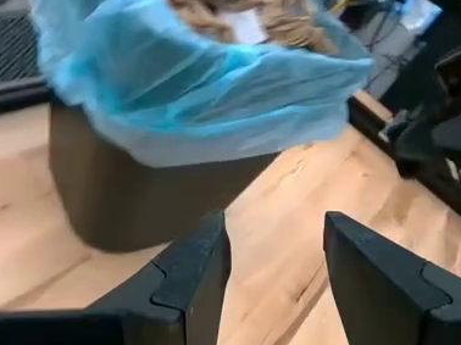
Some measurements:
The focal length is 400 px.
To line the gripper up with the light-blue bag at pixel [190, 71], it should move 3.7 centimeters to the left and 2.9 centimeters up.
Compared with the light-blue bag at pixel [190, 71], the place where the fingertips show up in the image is lower.
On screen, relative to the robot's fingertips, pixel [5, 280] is lower.
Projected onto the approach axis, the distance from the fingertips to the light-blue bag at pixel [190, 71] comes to 10.9 centimeters.
